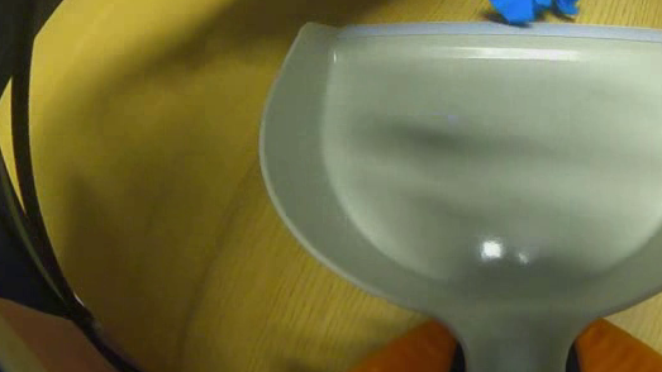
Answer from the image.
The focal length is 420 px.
Looking through the camera, pixel (390, 267) is about one hundred fifty-four millimetres away.
Pixel (362, 182) and pixel (546, 327) are one hundred millimetres apart.
Pixel (286, 166) lies at roughly one hundred sixty-six millimetres from the camera.
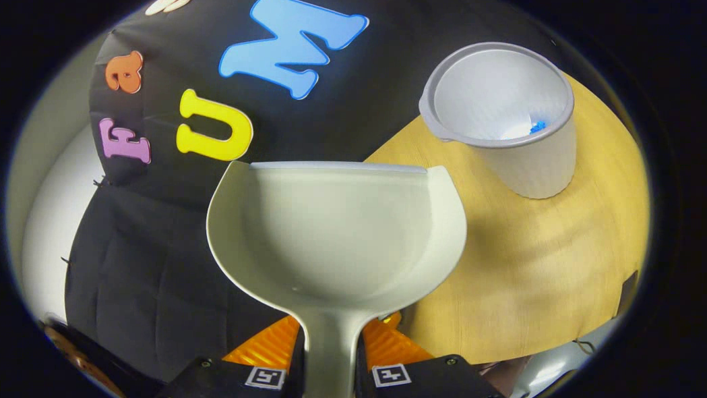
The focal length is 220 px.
Looking through the camera, pixel (228, 305) is about six hundred forty-eight millimetres away.
Pixel (374, 266) and pixel (484, 226) are three hundred thirty millimetres apart.
Pixel (374, 266) lies at roughly one hundred fifty-three millimetres from the camera.
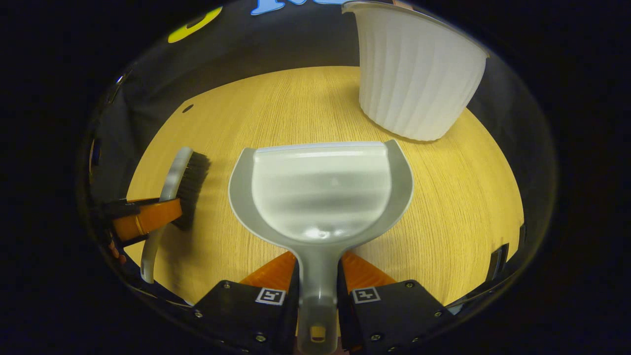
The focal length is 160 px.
Looking through the camera, pixel (230, 245) is about one hundred forty-eight millimetres away.
Pixel (242, 95) and pixel (230, 245) are three hundred sixty-three millimetres apart.
Pixel (242, 95) lies at roughly three hundred millimetres from the camera.
